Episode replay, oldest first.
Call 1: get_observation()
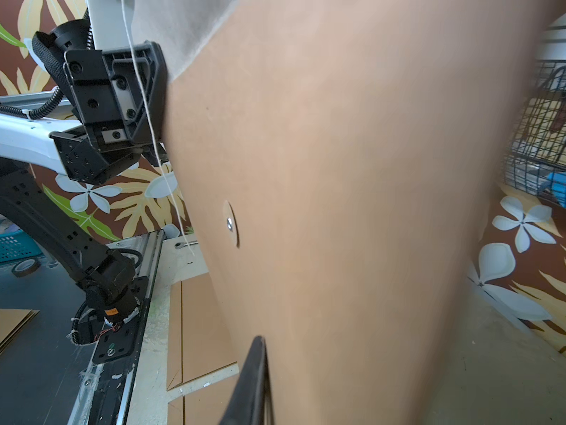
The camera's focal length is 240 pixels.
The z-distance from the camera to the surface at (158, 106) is 17.5 cm.
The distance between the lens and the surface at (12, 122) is 26.3 cm.
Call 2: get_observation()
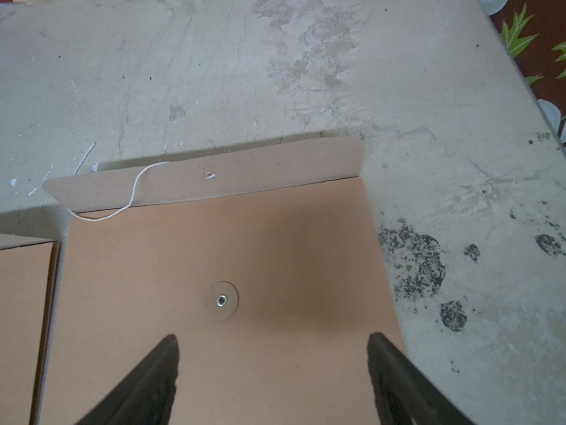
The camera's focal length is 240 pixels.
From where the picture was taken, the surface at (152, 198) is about 19.3 cm away.
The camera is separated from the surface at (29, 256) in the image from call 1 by 69.4 cm.
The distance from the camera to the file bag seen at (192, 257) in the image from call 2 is 18.3 cm.
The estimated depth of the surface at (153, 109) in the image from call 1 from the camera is 17.7 cm.
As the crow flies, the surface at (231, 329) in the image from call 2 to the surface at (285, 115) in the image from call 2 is 17.8 cm.
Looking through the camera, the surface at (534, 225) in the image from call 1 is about 44.6 cm away.
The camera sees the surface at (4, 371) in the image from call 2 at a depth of 15.5 cm.
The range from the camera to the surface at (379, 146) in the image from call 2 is 21.7 cm.
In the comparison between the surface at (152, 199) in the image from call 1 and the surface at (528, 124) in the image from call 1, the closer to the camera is the surface at (528, 124) in the image from call 1.
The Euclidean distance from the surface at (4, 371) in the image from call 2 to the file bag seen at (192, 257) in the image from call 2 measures 14.1 cm.
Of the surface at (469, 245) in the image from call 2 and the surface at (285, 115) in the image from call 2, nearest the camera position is the surface at (469, 245) in the image from call 2.
